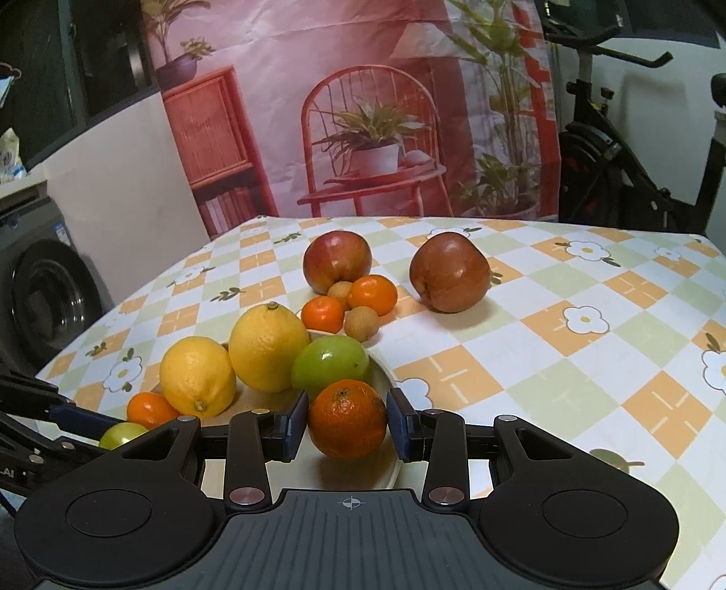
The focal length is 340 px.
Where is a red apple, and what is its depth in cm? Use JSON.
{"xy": [339, 254], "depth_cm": 34.0}
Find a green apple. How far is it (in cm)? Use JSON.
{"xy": [331, 359], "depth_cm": 20.0}
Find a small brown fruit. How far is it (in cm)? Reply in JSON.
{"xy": [361, 324], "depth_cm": 27.9}
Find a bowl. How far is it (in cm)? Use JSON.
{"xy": [311, 469], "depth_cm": 16.2}
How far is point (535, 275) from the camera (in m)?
0.319
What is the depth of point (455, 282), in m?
0.269
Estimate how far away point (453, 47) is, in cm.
81.7
